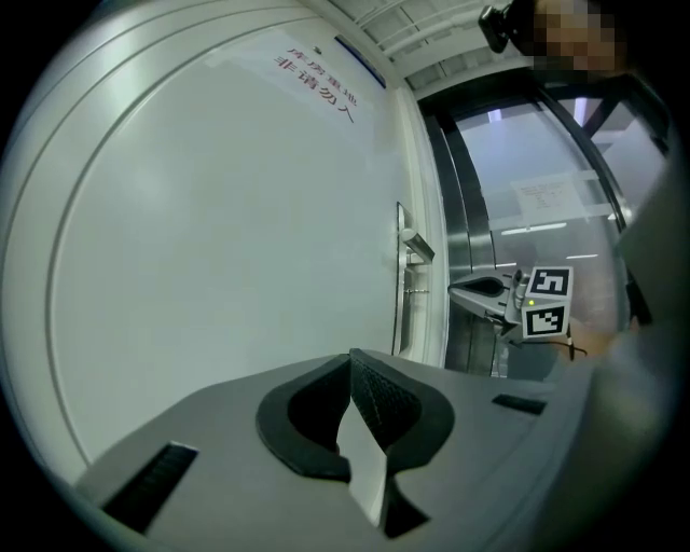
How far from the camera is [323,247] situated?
192 millimetres

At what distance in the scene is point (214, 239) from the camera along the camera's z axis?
10.9cm

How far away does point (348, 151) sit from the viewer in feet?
0.79

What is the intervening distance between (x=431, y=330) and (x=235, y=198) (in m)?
0.44

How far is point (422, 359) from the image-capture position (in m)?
0.34

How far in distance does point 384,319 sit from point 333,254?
6.01 inches

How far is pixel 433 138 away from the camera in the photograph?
0.76 m

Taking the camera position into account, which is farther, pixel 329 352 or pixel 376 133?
pixel 376 133

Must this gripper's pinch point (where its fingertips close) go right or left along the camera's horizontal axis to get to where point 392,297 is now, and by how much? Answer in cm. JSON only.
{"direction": "right", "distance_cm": 7.7}

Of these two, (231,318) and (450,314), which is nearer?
(231,318)

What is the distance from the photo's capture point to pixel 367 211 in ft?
0.86

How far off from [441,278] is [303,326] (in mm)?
388

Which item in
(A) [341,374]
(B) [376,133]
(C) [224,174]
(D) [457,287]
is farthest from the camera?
(B) [376,133]

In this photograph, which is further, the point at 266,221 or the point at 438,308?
the point at 438,308

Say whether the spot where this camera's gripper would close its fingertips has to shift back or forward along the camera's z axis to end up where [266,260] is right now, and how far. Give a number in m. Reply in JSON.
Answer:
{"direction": "forward", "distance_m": 0.032}

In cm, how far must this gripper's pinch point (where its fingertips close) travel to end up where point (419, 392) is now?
5.7

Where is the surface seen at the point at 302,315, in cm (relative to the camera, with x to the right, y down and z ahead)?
(-4.9, 4.4, 16.5)

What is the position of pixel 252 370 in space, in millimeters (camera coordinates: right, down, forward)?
(-87, 87, 122)

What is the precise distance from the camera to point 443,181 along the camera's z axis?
2.284 feet

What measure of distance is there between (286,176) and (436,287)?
40.1 centimetres

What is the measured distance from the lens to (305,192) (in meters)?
0.18

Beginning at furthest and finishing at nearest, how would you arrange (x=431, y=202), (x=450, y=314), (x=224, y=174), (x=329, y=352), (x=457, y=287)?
(x=450, y=314) → (x=431, y=202) → (x=457, y=287) → (x=329, y=352) → (x=224, y=174)

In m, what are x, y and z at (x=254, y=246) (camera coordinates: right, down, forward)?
(-0.085, -0.025, 0.135)

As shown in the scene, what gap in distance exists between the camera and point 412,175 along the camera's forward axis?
1.451 ft

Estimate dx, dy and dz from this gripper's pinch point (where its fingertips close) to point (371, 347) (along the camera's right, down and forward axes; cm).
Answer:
(2.9, 6.5, 13.6)

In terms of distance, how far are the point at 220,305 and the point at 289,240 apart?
0.291 ft

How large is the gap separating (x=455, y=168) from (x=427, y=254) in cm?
88.6
